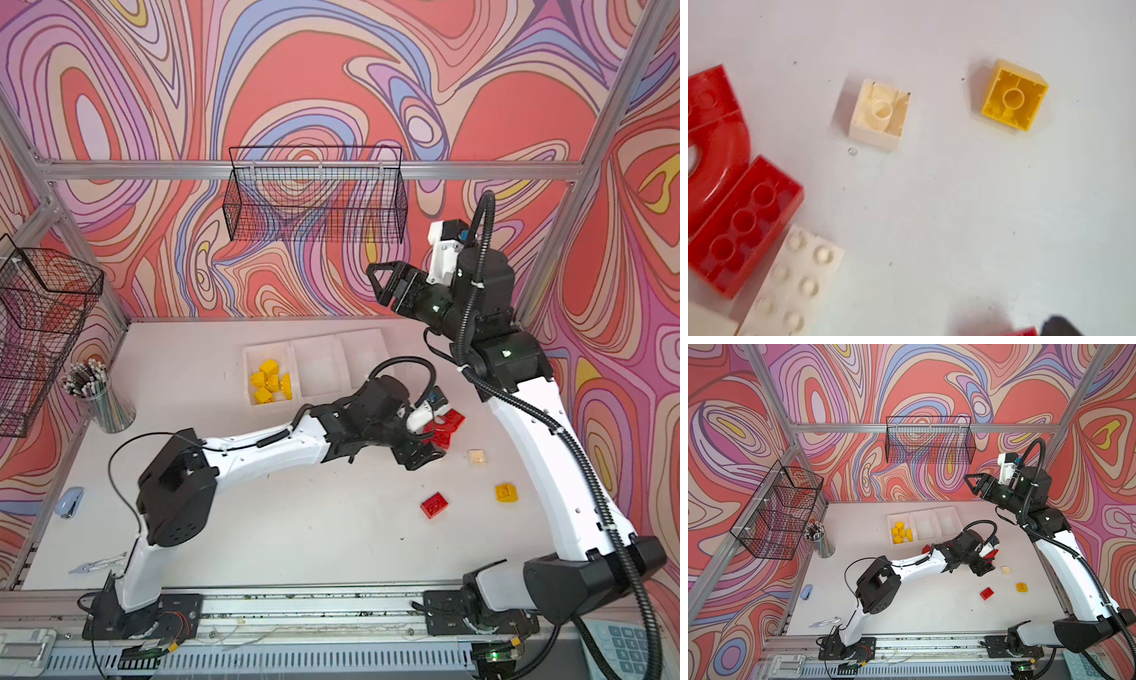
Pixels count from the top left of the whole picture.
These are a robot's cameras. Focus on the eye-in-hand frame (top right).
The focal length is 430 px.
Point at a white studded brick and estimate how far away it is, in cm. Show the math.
Location: (790, 309)
Endpoints: (760, 289), (812, 314)
Span in pixels = √((812 - 760)² + (314 - 289)²) = 58 px
Physical span ≈ 2.9 cm
Distance = focal length × physical span / span in pixels = 430 × 2.9 / 58 = 21.5 cm
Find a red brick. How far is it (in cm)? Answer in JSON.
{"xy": [739, 224], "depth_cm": 23.0}
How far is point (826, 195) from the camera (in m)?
0.258
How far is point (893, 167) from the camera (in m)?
0.269
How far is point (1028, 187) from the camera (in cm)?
27.0
